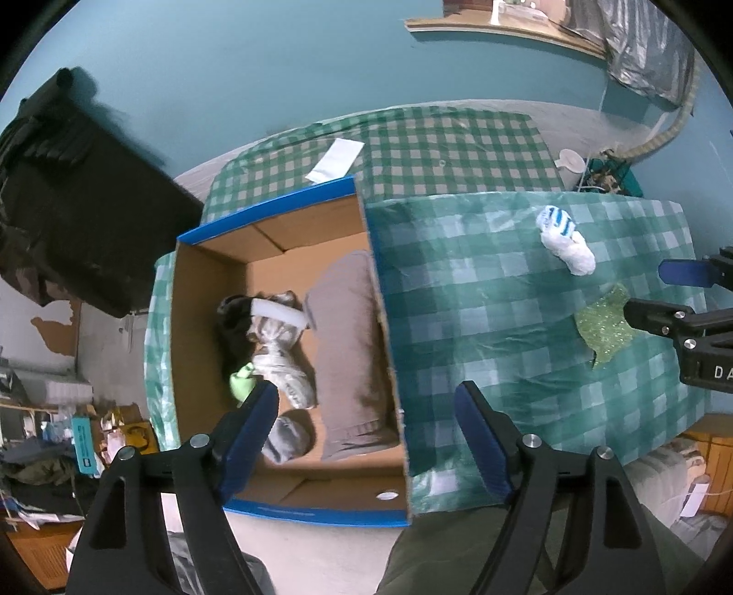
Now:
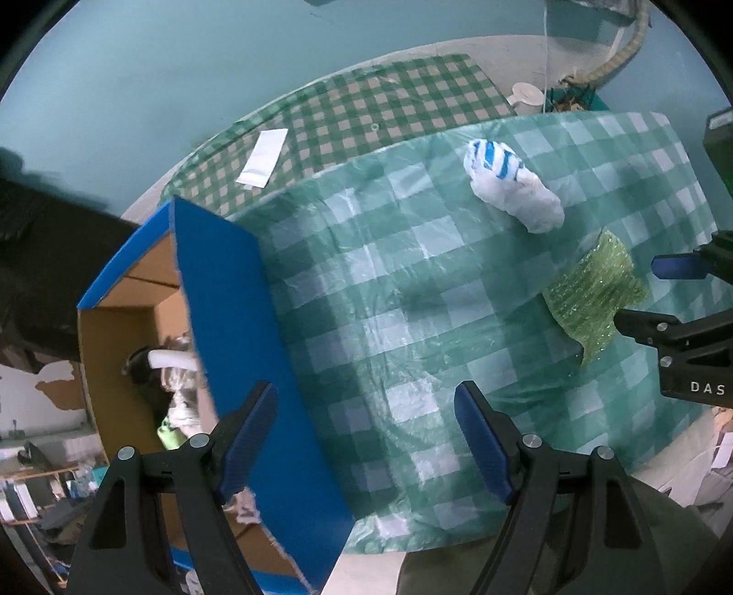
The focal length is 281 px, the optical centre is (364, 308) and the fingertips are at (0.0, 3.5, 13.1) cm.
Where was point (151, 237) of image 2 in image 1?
[311, 199]
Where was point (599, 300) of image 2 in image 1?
[609, 327]
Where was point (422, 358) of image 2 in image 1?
[493, 344]
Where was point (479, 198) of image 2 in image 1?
[543, 245]
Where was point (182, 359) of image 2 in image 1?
[284, 313]
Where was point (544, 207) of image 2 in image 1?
[584, 259]
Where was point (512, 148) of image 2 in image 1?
[570, 215]
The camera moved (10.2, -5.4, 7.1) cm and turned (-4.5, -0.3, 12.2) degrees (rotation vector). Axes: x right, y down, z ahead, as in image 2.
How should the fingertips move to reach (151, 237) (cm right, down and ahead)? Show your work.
In image 1: (311, 199)
Lens distortion: too large to triangulate
Depth ≈ 17.9 cm
Right of the camera ≈ -17.8 cm
Down from the camera ≈ -5.9 cm
Offset = (right, down, depth) − fingertips = (-17.8, -5.9, 17.9) − (0.0, 3.5, 13.1) = (-17.8, -9.4, 4.8) cm
Between the fingers? no
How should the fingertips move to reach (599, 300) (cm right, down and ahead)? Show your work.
In image 1: (609, 327)
Lens distortion: too large to triangulate
Depth ≈ 17.3 cm
Right of the camera ≈ 19.5 cm
Down from the camera ≈ -0.6 cm
Offset = (right, down, depth) − fingertips = (19.5, -0.6, 17.3) − (0.0, 3.5, 13.1) = (19.5, -4.1, 4.2) cm
Between the fingers? no
